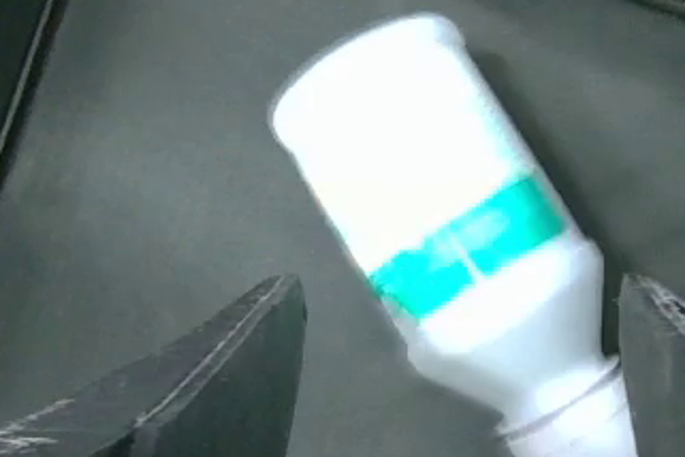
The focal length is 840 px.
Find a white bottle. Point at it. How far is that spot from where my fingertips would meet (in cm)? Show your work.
Where the fingertips would meet: pixel (459, 296), depth ≈ 14.9 cm
White bottle: pixel (429, 214), depth ≈ 16.3 cm
Forward = object depth − fingertip depth = 16.3 − 14.9 = 1.4 cm
Right of the fingertips ≈ -0.6 cm
Down from the fingertips ≈ -1.4 cm
Distance = √(forward² + right² + down²) = √(1.4² + (-0.6)² + (-1.4)²) = 2.1 cm
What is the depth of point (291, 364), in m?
0.139
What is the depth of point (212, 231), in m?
0.224
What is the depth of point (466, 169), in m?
0.165
